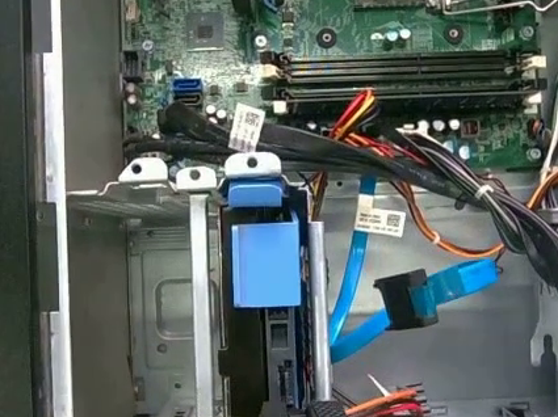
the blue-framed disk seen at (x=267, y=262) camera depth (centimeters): 16.1
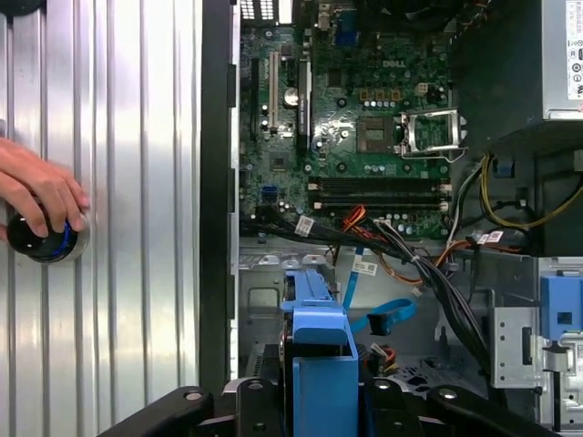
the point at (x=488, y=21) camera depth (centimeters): 35.2
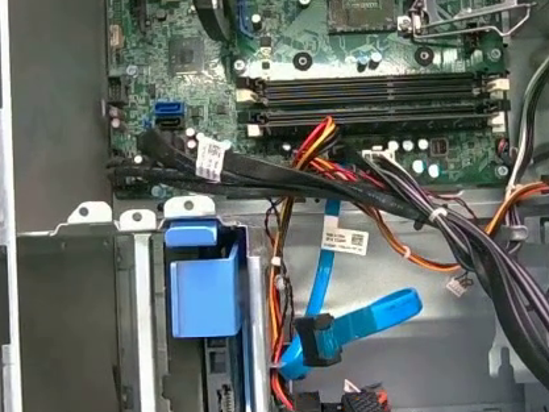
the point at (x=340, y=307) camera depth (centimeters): 32.7
